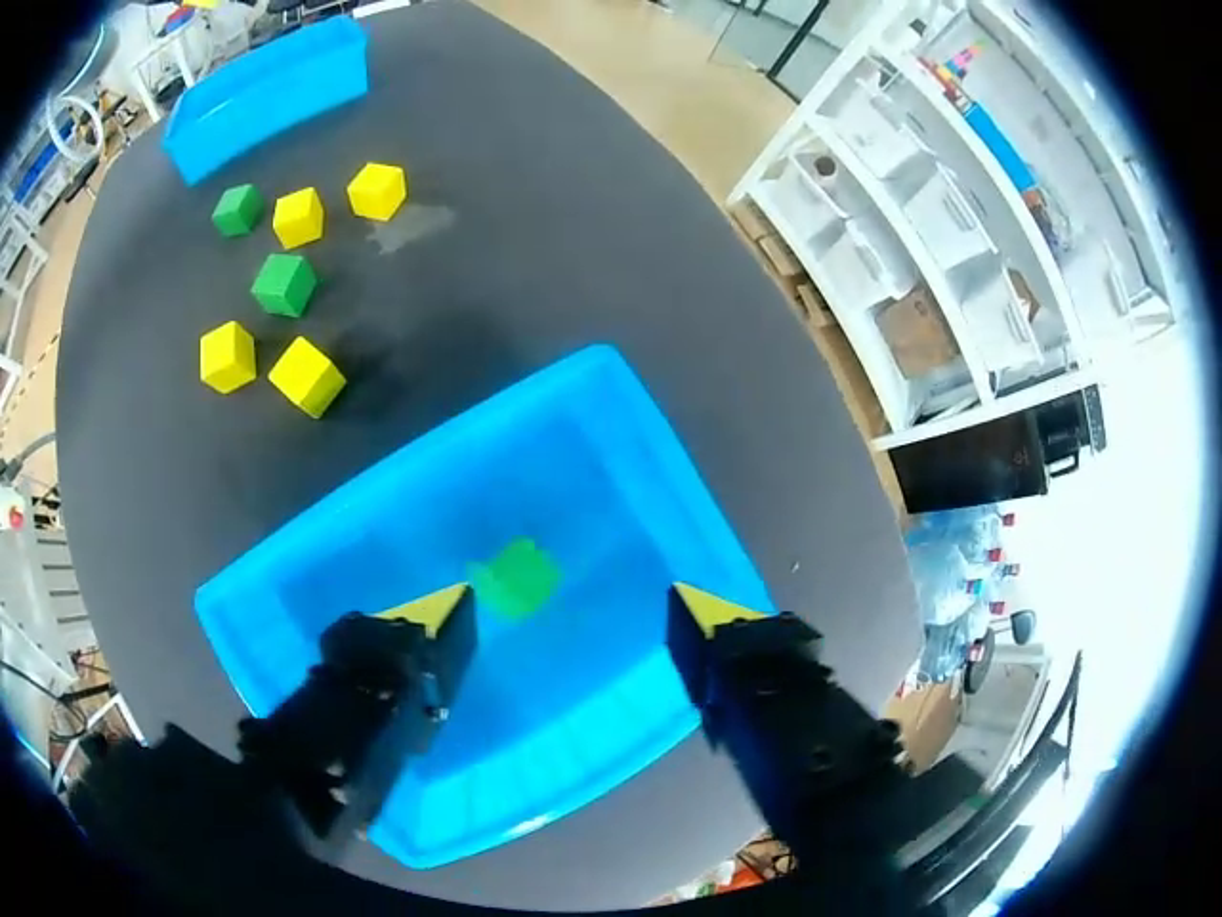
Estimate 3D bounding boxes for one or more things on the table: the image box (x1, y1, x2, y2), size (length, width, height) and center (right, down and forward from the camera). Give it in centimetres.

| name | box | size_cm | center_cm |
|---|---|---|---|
| yellow cube | [269, 336, 346, 418] | [3.6, 3.0, 3.1] | [-16.7, -4.3, 17.7] |

